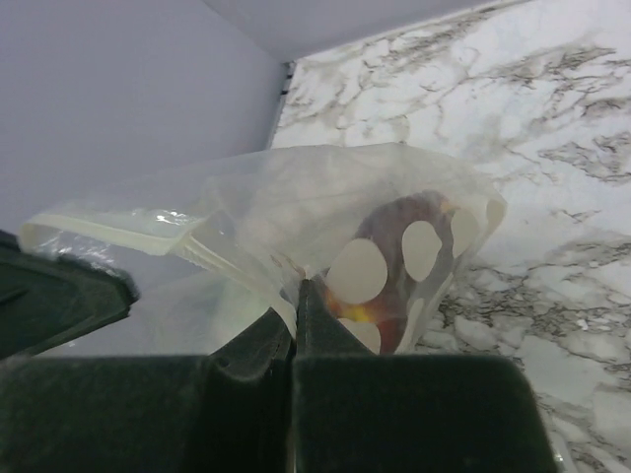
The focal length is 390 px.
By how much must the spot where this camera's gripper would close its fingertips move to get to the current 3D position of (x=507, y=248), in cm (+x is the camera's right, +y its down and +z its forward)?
(17.5, -1.0, 19.5)

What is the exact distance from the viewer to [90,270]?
0.146 m

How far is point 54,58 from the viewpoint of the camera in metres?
0.463

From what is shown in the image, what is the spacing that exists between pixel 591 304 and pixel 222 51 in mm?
592

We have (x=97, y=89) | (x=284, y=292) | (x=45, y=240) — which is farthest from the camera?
(x=97, y=89)

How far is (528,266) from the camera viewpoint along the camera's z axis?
1.077 ft

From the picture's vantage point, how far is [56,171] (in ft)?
1.579

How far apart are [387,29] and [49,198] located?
490mm

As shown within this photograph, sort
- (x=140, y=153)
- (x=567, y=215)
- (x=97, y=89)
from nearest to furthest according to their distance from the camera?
(x=567, y=215)
(x=97, y=89)
(x=140, y=153)

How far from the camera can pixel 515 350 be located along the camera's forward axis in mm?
319

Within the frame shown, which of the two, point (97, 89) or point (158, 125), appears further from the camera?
point (158, 125)

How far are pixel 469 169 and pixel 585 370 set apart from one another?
19.5cm

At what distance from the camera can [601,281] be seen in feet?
0.957

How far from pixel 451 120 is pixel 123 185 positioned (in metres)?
0.422

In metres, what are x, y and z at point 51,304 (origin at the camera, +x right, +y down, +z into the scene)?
(-0.099, 0.024, 0.142)

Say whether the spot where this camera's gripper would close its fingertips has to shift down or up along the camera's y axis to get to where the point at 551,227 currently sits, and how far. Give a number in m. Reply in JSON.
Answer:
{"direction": "up", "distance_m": 0.029}

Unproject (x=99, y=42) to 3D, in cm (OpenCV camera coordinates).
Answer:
(-28.2, -25.2, 49.2)

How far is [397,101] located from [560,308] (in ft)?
0.970

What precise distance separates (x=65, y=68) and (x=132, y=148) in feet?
0.390

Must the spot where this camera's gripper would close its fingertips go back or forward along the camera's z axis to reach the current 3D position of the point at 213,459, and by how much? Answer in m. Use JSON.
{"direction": "back", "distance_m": 0.110}

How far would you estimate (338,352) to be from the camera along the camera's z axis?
79 millimetres

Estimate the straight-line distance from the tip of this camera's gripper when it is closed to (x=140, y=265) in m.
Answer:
0.067

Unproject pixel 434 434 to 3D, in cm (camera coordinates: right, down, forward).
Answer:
(0.9, 1.5, 3.0)

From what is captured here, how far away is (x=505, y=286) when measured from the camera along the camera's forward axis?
337 millimetres

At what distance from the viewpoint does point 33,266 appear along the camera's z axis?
0.460 feet

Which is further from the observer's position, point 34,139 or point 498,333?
point 34,139

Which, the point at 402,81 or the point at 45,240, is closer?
the point at 45,240
